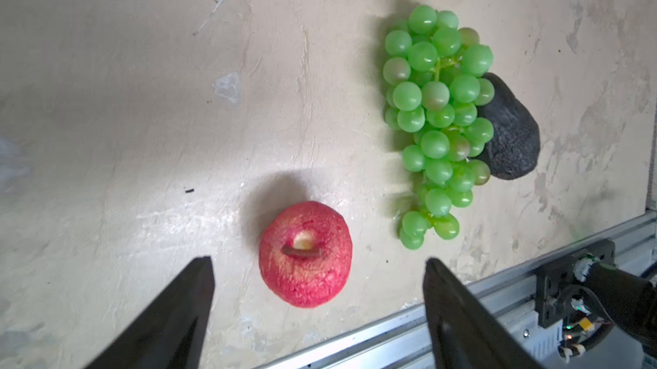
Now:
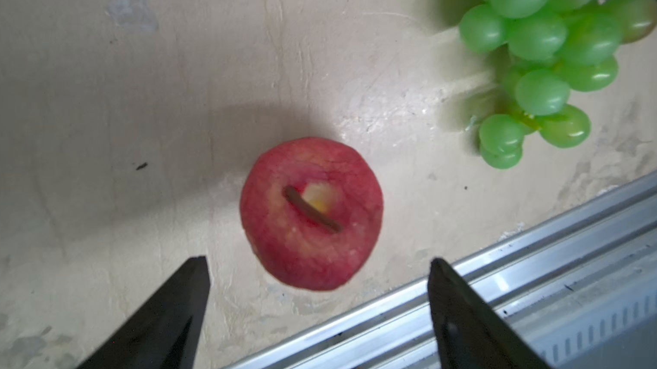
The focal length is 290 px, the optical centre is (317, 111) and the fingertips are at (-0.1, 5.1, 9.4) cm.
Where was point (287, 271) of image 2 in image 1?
[281, 290]
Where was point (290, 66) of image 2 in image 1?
[305, 148]
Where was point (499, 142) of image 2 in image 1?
[413, 228]
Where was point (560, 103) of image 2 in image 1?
[446, 210]
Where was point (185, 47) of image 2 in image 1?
[250, 118]
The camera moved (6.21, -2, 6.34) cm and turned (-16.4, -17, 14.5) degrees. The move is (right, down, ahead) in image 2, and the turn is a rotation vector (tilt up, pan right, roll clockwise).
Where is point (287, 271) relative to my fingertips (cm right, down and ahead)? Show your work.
Same point in image 1: (281, 290)
Lens distortion: small
With the camera's turn undone = (281, 290) rotated by (16.4, 17, -14.5) degrees = (399, 186)
Parallax in x = 399 − 287 = 112 px
Pixels from centre = 399 − 317 = 82 px
Depth = (focal length × move right − pixels from centre × move ahead) / parallax = (290 × 6.21 − 82 × 6.34) / 112 = (1800.9 − 519.88) / 112 = 1281.02 / 112 = 11.4 cm
Right of the camera ≈ -1.2 cm
Down from the camera ≈ 5.9 cm
From the fingertips = (right, down, depth) − fingertips = (-1.2, 5.9, 11.4) − (-0.1, 5.1, 9.4) = (-1.1, 0.8, 2.0) cm
Between the fingers? maybe
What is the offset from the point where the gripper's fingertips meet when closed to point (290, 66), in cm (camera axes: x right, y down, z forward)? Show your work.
Same point in image 1: (305, 148)
Lens distortion: small
With the camera's turn undone = (305, 148) rotated by (16.4, 17, -14.5) degrees = (392, 55)
Parallax in x = 392 − 290 = 102 px
Pixels from centre = 392 − 317 = 75 px
Depth = (focal length × move right − pixels from centre × move ahead) / parallax = (290 × 6.21 − 75 × 6.34) / 102 = (1800.9 − 475.5) / 102 = 1325.4 / 102 = 13.0 cm
Right of the camera = (x − centre x) × depth / focal length = (290 − 317) × 13.0 / 290 = -1.2 cm
Down from the camera = (y − centre y) × depth / focal length = (66 − 111) × 13.0 / 290 = -2.0 cm
From the fingertips = (right, down, depth) − fingertips = (-1.2, -2.0, 13.0) − (-0.1, 5.1, 9.4) = (-1.1, -7.1, 3.6) cm
Between the fingers? no
